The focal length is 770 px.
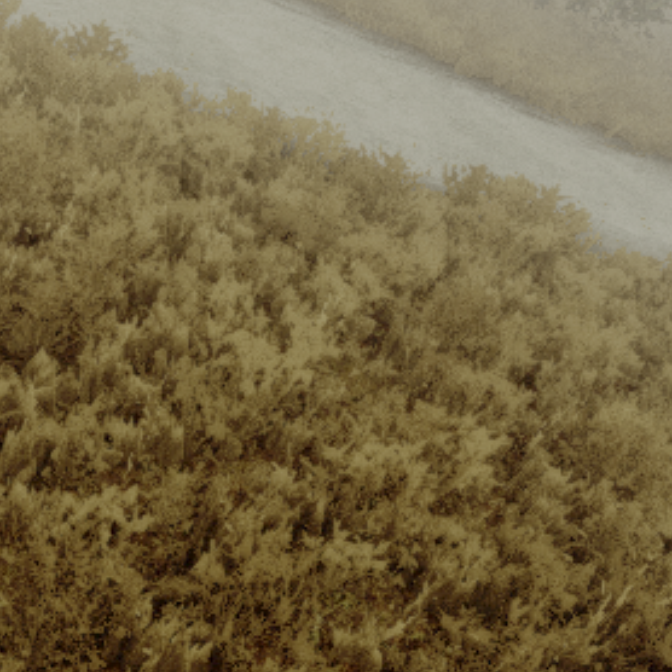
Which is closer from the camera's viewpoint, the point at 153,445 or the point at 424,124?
the point at 153,445

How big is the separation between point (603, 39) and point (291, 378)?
18838 mm

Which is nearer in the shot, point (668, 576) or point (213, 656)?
point (213, 656)

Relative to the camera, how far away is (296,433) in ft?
15.3

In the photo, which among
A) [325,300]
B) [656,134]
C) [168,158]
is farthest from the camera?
[656,134]

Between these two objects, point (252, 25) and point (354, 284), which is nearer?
point (354, 284)

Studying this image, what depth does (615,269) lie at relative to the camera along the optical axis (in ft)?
27.1

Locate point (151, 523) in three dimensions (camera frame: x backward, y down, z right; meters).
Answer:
(-3.69, 0.87, -0.89)

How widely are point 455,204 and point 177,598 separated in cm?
600

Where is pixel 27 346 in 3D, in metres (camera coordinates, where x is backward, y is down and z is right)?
(-4.37, 0.05, -1.81)

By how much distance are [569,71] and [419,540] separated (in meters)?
15.6

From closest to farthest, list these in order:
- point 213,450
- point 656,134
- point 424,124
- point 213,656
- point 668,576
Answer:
point 213,656, point 213,450, point 668,576, point 424,124, point 656,134

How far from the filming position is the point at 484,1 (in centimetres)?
2053

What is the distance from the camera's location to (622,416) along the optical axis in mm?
5561

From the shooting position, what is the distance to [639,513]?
199 inches

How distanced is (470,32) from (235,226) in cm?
1091

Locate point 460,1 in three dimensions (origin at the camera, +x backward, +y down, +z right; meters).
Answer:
(-18.53, -8.20, 2.95)

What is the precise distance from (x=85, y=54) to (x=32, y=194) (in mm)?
3040

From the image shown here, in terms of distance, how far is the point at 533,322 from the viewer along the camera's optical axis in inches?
265

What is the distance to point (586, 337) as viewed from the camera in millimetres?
6530

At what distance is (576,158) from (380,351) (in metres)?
8.69

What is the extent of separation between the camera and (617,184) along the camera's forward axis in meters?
13.0

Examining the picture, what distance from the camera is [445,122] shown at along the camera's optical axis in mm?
12095
